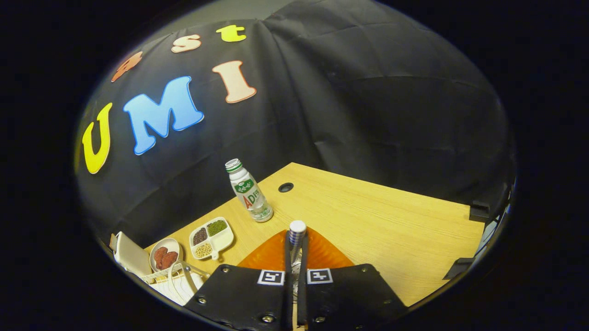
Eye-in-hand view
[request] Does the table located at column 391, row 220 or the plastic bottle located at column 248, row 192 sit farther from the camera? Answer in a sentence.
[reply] The more distant is the plastic bottle.
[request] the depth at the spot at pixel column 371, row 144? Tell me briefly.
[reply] Looks like 26.9 inches.
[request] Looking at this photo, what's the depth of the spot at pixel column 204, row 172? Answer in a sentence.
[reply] The spot at pixel column 204, row 172 sits about 22.8 inches away.
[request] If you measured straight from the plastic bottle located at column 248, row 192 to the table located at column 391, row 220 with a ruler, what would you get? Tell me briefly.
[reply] Just about 13.2 inches.
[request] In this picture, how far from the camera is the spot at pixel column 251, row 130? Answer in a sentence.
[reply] The depth is 27.7 inches.
